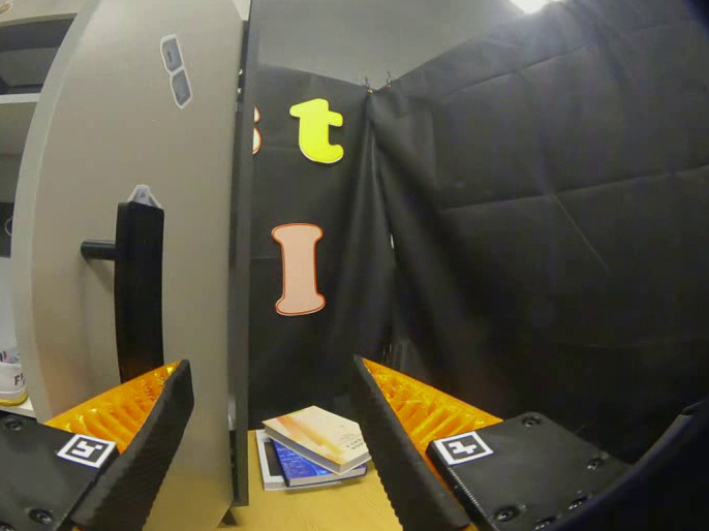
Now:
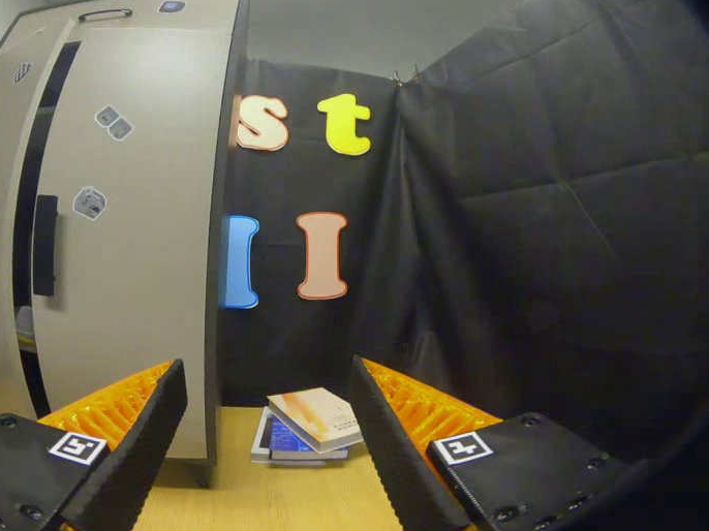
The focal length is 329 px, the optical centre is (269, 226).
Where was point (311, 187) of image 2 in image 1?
[285, 197]
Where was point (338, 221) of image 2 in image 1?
[314, 233]
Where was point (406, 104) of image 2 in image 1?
[378, 112]
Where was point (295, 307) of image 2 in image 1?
[273, 324]
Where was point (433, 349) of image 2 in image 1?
[413, 358]
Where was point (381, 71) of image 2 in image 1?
[351, 77]
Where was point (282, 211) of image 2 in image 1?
[257, 222]
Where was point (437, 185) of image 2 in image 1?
[414, 195]
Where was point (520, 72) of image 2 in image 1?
[508, 88]
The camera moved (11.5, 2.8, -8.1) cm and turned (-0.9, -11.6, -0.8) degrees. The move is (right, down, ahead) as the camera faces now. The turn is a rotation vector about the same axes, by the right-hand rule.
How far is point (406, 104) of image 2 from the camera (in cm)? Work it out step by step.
In image 1: (378, 112)
Lens distortion: too large to triangulate
Estimated depth ≈ 112.7 cm
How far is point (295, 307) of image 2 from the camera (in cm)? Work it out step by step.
In image 1: (273, 324)
Lens distortion: too large to triangulate
Estimated depth ≈ 101.4 cm
